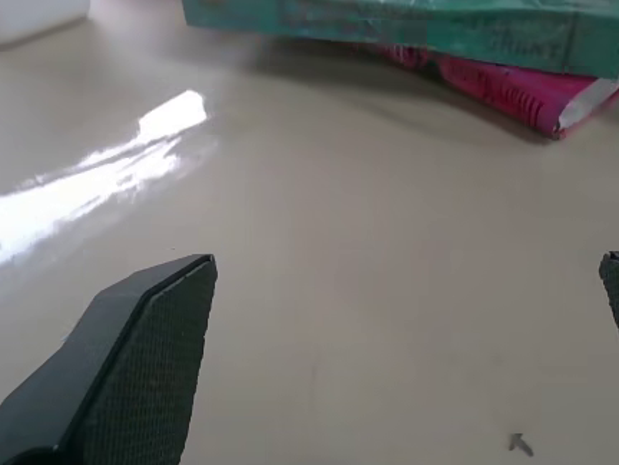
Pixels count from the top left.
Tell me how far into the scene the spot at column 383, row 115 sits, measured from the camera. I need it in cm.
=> 29.1 cm
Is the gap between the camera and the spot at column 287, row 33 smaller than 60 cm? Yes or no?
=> Yes
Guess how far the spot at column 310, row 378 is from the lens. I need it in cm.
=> 17.3 cm
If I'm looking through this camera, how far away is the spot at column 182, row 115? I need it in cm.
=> 29.9 cm
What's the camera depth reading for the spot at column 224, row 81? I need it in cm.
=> 32.7 cm
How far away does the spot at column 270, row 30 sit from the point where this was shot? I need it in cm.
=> 31.4 cm
